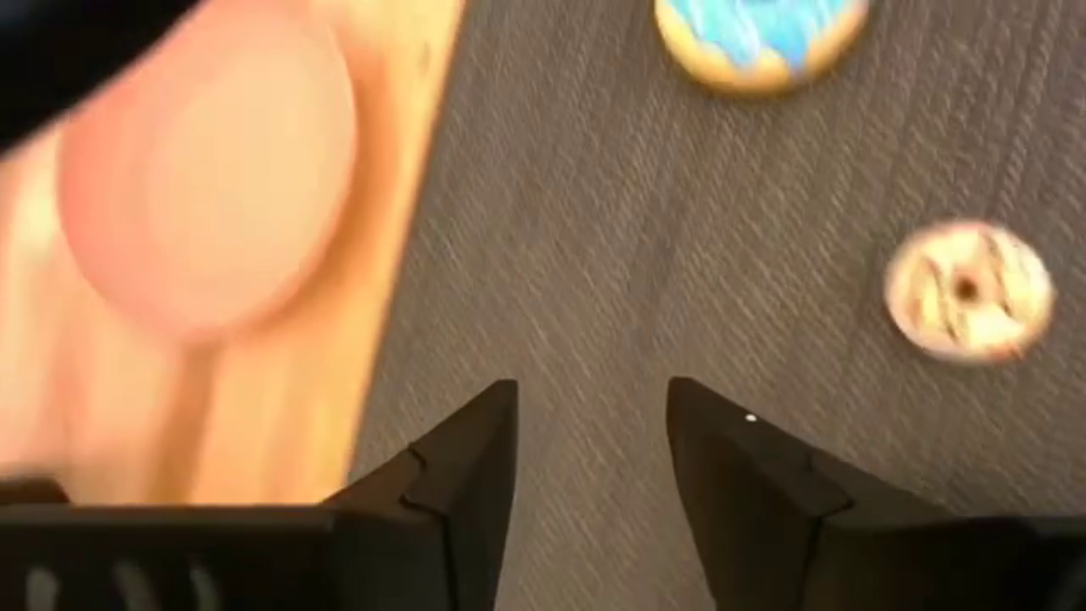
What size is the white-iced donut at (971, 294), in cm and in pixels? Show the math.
Real size ≈ 5.3 cm
Edge pixels: (955, 360), (983, 222)
Size in the image = √((983 − 955)² + (360 − 222)²) = 141 px
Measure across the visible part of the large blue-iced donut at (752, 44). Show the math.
Real size ≈ 6.8 cm
Edge pixels: (667, 45), (847, 45)
Size in the image = 847 − 667 = 180 px
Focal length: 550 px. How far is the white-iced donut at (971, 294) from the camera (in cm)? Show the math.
Distance from the camera = focal length × real size ÷ size in the image = 550 × 5.3 ÷ 141 = 20.7 cm
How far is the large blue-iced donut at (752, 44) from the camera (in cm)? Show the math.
Distance from the camera = focal length × real size ÷ size in the image = 550 × 6.8 ÷ 180 = 20.8 cm
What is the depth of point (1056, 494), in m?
0.199
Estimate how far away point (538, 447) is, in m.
0.251
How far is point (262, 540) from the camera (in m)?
0.035
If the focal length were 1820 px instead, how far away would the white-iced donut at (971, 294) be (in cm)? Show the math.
Distance from the camera = focal length × real size ÷ size in the image = 1820 × 5.3 ÷ 141 = 68.4 cm
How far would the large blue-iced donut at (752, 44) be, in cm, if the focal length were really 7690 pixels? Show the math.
Distance from the camera = focal length × real size ÷ size in the image = 7690 × 6.8 ÷ 180 = 290.5 cm
